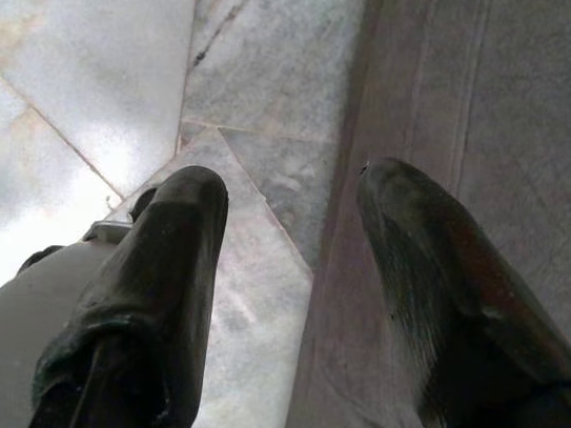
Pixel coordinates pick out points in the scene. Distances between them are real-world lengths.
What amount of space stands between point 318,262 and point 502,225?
394 millimetres

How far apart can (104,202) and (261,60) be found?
302 millimetres

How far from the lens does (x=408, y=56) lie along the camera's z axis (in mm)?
380

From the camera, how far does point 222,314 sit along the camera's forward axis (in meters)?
0.655

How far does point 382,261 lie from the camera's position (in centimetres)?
8.9

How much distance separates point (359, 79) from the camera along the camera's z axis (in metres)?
0.629

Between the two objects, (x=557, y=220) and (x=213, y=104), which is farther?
(x=213, y=104)

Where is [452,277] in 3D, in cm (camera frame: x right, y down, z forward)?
(2.4, 0.9, 6.2)

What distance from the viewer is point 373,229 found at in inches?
3.61

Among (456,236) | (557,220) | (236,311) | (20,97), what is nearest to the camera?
(456,236)

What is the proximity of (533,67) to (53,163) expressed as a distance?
1.848 feet

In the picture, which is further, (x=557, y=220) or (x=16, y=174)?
(x=16, y=174)

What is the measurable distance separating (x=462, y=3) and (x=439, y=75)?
0.173 ft

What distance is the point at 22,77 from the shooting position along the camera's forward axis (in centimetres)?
54.9

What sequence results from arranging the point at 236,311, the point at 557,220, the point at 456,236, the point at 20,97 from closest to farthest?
the point at 456,236 < the point at 557,220 < the point at 20,97 < the point at 236,311

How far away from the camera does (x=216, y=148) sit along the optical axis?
2.025 ft

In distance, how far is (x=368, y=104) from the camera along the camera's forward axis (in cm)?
46.5

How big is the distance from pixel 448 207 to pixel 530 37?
0.267 m

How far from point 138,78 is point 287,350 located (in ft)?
1.528

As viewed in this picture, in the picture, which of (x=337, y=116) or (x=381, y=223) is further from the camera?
(x=337, y=116)

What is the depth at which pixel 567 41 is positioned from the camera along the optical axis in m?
0.263

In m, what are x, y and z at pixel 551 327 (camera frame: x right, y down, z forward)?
(0.039, 0.016, 0.062)

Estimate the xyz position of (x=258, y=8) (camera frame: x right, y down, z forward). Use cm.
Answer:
(-3.9, -29.3, 60.4)
